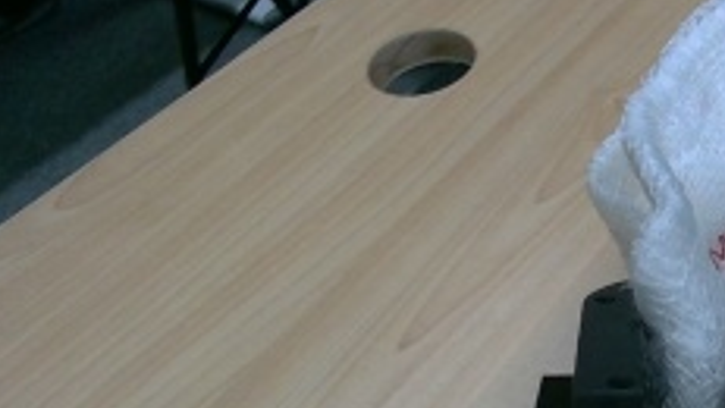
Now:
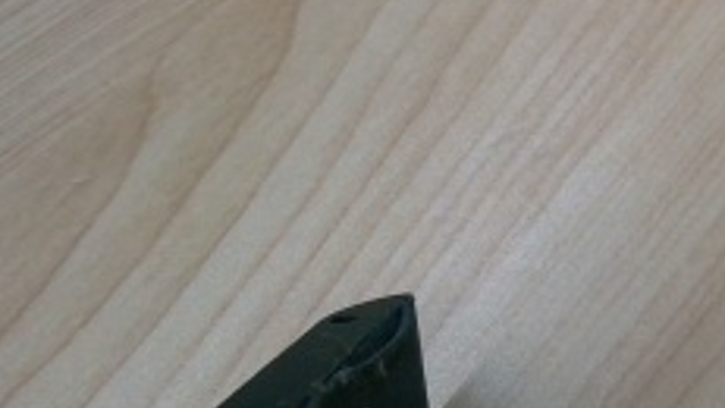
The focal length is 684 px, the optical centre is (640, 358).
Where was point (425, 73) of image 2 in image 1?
out of view
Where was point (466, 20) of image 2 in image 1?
out of view
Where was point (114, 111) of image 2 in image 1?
out of view
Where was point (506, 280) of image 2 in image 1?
out of view
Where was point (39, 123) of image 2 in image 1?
out of view
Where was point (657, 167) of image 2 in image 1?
out of view
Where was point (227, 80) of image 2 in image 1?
out of view
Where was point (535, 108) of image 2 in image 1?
out of view
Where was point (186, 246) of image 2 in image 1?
out of view
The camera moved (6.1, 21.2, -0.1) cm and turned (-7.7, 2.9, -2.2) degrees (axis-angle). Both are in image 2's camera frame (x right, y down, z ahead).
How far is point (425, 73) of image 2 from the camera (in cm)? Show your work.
Match in image 1: out of view, so can't triangulate
Estimated depth ~ 13.1 cm
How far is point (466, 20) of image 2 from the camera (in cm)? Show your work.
Match in image 1: out of view, so can't triangulate
Estimated depth ~ 13.7 cm
